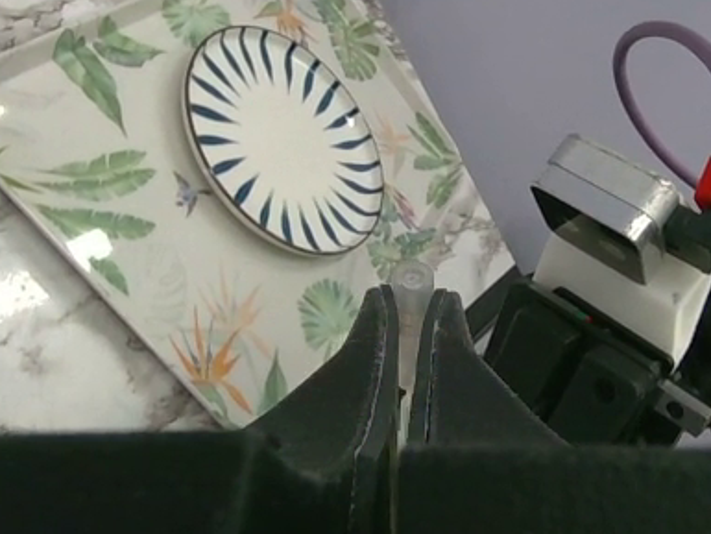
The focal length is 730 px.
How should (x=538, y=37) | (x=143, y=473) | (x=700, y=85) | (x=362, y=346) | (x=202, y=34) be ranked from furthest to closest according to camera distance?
(x=538, y=37)
(x=700, y=85)
(x=202, y=34)
(x=362, y=346)
(x=143, y=473)

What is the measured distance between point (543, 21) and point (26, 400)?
636mm

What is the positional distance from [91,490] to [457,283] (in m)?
0.709

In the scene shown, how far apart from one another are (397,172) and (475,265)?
5.40 inches

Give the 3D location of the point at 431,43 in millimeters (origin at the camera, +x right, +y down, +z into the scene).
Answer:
(92, -273, 863)

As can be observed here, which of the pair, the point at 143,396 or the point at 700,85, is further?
the point at 700,85

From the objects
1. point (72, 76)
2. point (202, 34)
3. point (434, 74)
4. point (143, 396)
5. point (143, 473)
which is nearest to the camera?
point (143, 473)

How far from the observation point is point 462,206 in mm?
788

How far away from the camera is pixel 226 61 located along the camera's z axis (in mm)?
577

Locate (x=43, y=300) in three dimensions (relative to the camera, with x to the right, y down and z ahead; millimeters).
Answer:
(-173, 18, 431)

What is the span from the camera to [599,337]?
23.5 cm

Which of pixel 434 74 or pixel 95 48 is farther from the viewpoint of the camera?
pixel 434 74

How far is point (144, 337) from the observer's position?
0.452 meters

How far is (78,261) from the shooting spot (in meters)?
0.449

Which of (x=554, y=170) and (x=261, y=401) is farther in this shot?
(x=261, y=401)

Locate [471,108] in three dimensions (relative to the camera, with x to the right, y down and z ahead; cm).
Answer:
(14.2, -19.3, 86.0)

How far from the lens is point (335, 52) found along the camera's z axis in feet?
2.336

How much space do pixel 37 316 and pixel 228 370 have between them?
4.83 inches

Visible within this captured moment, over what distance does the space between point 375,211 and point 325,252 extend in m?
0.089

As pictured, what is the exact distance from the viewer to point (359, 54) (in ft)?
2.433

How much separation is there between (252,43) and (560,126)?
1.252 ft

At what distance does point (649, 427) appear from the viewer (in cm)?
23.5

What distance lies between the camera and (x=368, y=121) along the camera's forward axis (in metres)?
0.710
